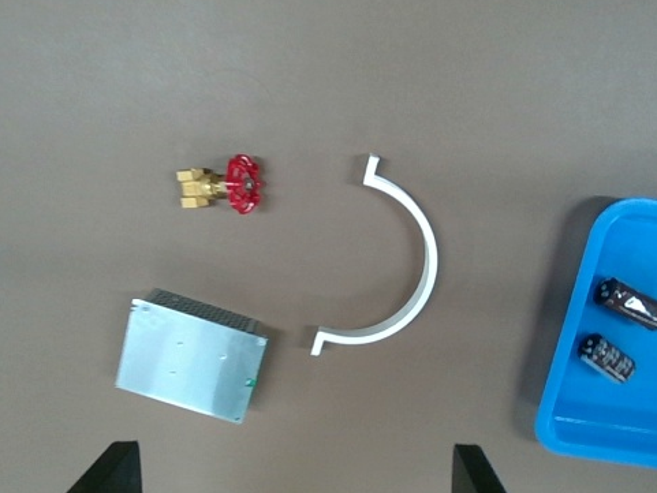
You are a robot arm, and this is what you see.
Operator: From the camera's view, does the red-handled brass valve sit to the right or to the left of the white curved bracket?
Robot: Left
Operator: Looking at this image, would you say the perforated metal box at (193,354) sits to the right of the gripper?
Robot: No
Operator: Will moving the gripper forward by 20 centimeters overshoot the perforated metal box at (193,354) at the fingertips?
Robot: No
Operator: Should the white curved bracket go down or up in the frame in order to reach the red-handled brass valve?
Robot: Up
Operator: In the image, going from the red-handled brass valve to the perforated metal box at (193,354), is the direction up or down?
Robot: Down
